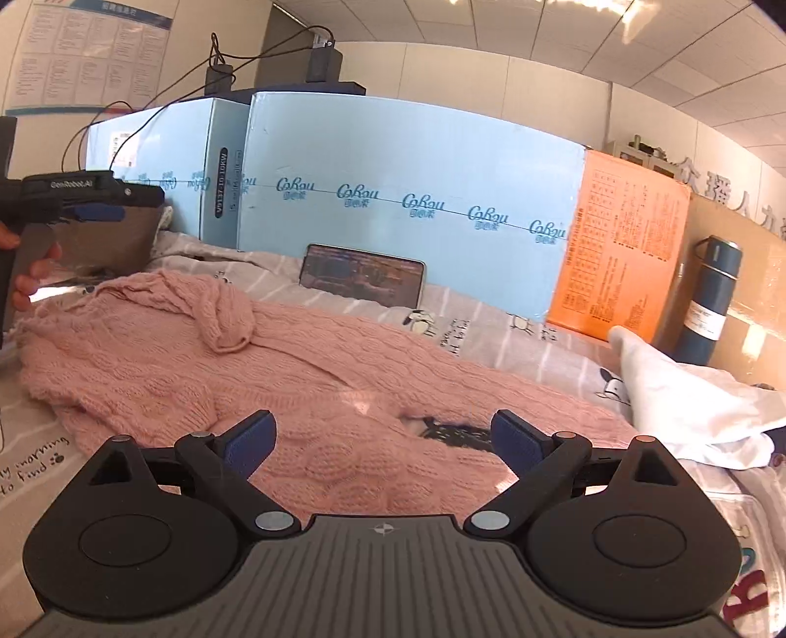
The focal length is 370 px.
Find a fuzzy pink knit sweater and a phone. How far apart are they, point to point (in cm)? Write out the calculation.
Fuzzy pink knit sweater: at (165, 355), depth ≈ 25.9 cm
Phone: at (386, 280), depth ≈ 46.5 cm
Gap in the image plane ≈ 19.8 cm
Depth gap = 46.5 - 25.9 = 20.6 cm
Total distance = sqrt(gap in the image plane^2 + depth gap^2) = sqrt(19.8^2 + 20.6^2) = 28.6 cm
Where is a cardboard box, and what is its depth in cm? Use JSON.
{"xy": [189, 149], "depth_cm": 53.0}
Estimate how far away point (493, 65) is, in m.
2.954
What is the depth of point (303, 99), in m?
0.425
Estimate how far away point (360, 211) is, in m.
0.475
